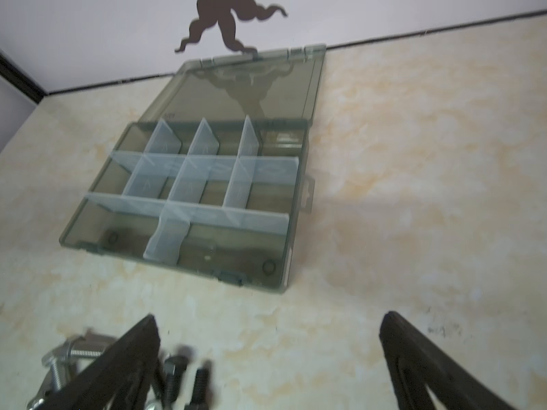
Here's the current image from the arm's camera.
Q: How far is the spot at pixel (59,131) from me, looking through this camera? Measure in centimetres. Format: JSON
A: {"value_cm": 50.1}
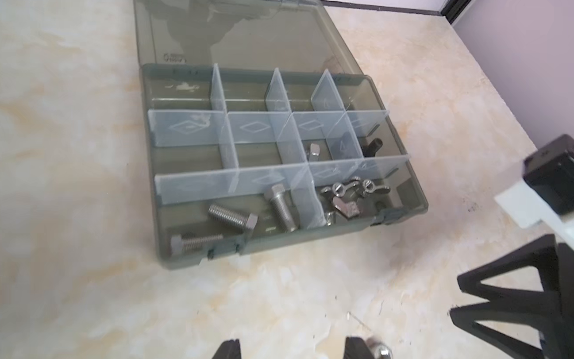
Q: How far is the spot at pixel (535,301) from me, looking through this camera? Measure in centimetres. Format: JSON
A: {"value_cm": 19.2}
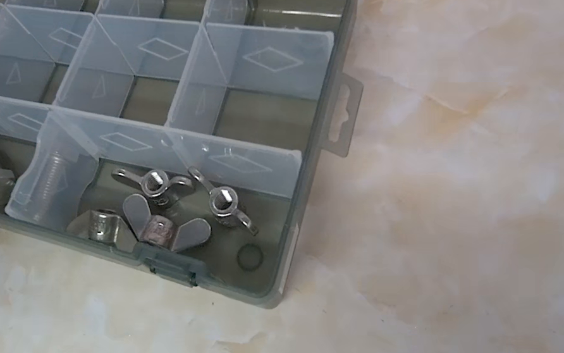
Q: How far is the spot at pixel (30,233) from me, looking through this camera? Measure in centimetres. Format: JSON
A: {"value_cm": 21.9}
